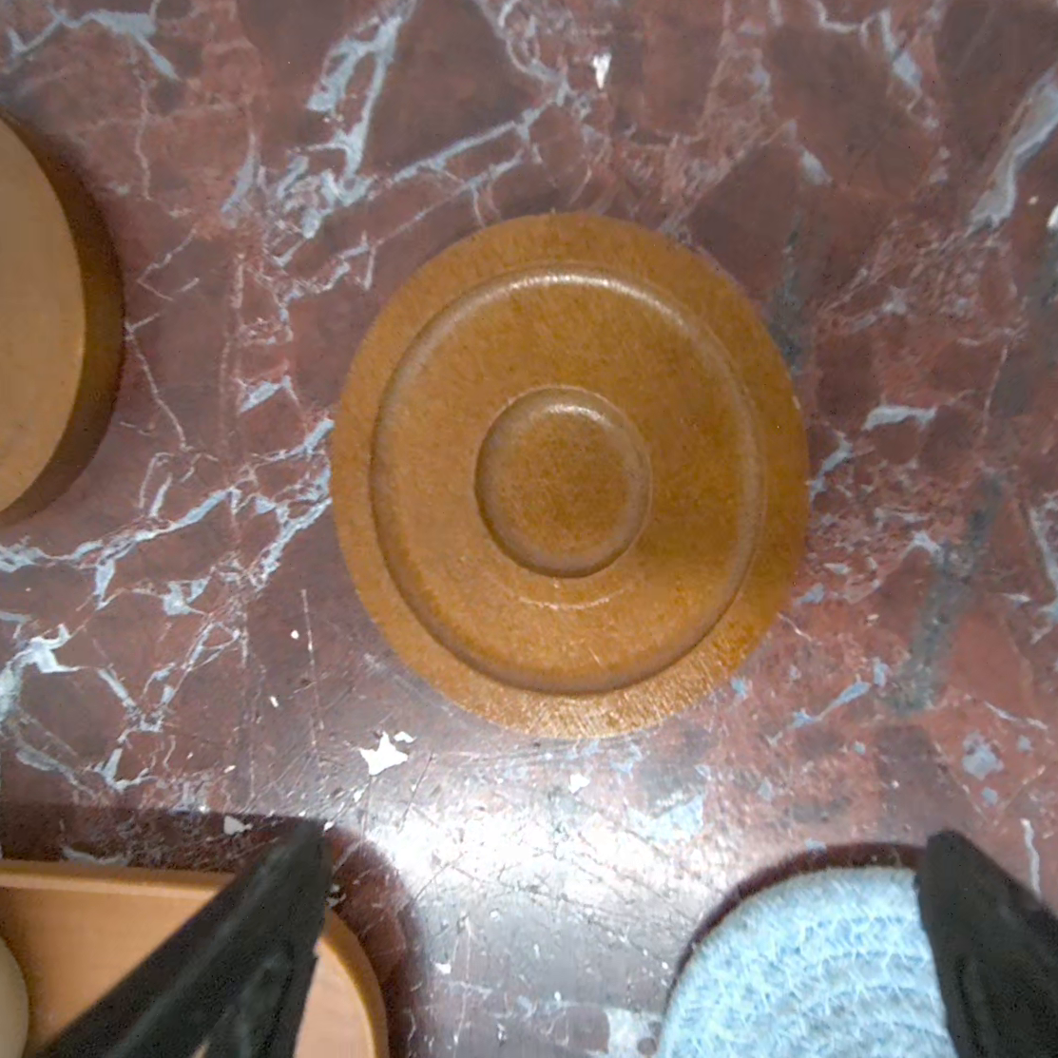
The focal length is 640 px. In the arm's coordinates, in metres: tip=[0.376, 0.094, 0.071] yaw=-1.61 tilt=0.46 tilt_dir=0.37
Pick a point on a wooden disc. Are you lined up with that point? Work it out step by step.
Wooden disc: pixel (570, 446)
Where the gripper would land: (649, 718)
Error right in the picture ≈ -0.018 m
Error up in the picture ≈ 0.057 m
Picture right, in the arm's axes = (cos(yaw), sin(yaw)) = (cos(-1.61), sin(-1.61)) = (-0.039, -0.999)
Picture up, in the arm's axes = (-sin(yaw), cos(yaw)) = (0.999, -0.039)
Move = error right × picture right + error up × picture up = -0.018 × (-0.039, -0.999) + 0.057 × (0.999, -0.039) = (0.058, 0.016) m
Target = tip + move = (0.376, 0.094) + (0.058, 0.016) = (0.434, 0.110) m
Distance to move = √(0.058² + 0.016²) = 0.060 m
Lined up (within 0.02 m)? 0.060 ≥ 0.02, so no
